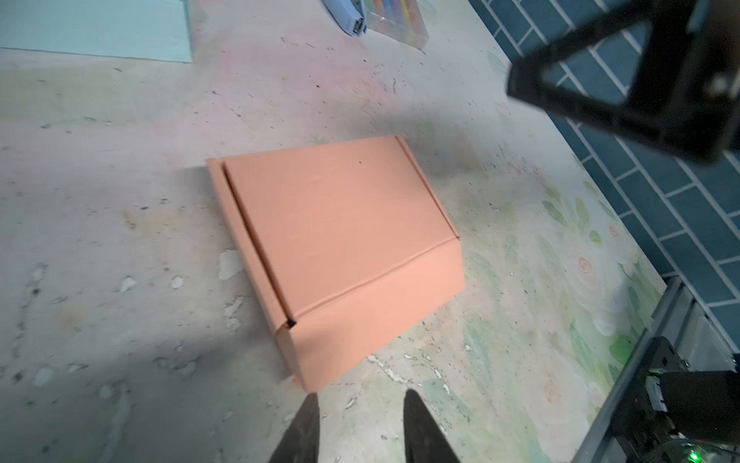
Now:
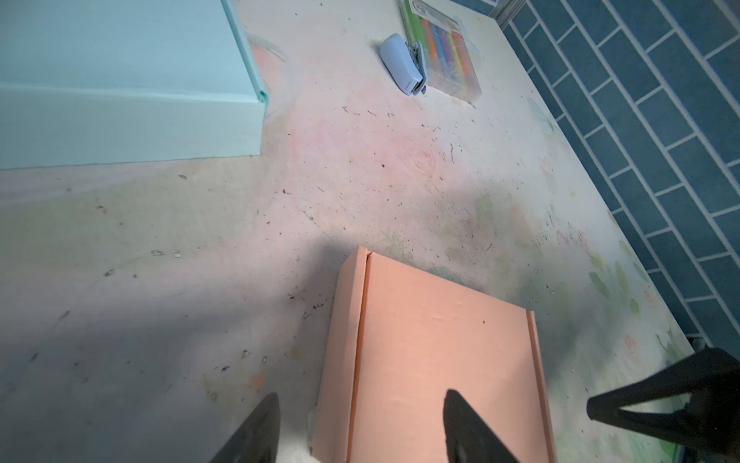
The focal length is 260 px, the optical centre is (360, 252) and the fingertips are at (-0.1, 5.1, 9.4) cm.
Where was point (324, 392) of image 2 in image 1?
[236, 241]
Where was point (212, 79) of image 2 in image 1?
out of view
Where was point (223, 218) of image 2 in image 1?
[153, 104]
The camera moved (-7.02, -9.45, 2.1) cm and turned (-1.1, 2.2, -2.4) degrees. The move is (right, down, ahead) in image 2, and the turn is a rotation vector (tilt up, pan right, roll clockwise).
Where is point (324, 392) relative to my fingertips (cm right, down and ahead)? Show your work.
In image 1: (236, 241)
Lens distortion: small
Corrected for the turn = (236, 241) rotated by (1.1, -2.2, 2.4) degrees = (224, 230)
Disparity in y = 230 - 392 = -162 px
Pixels from centre = 230 - 252 = -22 px
Depth = (focal length · move down - pixels from centre · move ahead) / disparity = (260 · (-9.45) - (-22) · 2.1) / (-162) = (-2457 - (-46.2)) / (-162) = -2410.8 / (-162) = 14.9 cm
Right of the camera ≈ -2.0 cm
Down from the camera ≈ 7.5 cm
Offset = (right, down, depth) - fingertips = (-2.0, 7.5, 14.9) - (-0.1, 5.1, 9.4) = (-1.9, 2.4, 5.5) cm
Would the fingertips close on that exact spot? no
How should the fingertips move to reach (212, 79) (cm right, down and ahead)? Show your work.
In image 1: out of view, so can't triangulate
Depth by eye ≈ 14.7 cm
Right of the camera ≈ -8.4 cm
Down from the camera ≈ -9.2 cm
Offset = (right, down, depth) - fingertips = (-8.4, -9.2, 14.7) - (-0.1, 5.1, 9.4) = (-8.3, -14.3, 5.3) cm
Would the fingertips close on that exact spot? no
